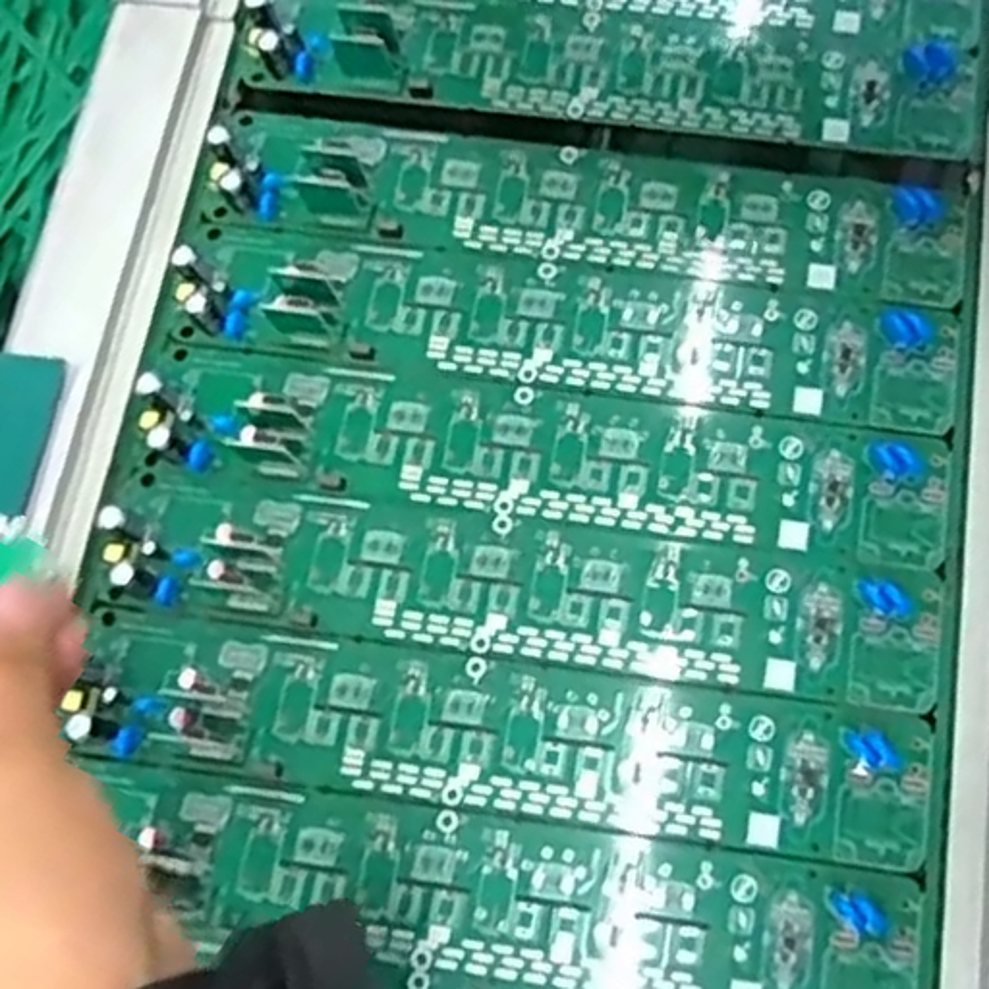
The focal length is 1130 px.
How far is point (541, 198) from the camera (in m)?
0.40
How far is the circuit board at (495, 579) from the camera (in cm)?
37.4
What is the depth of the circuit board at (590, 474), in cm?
38.5
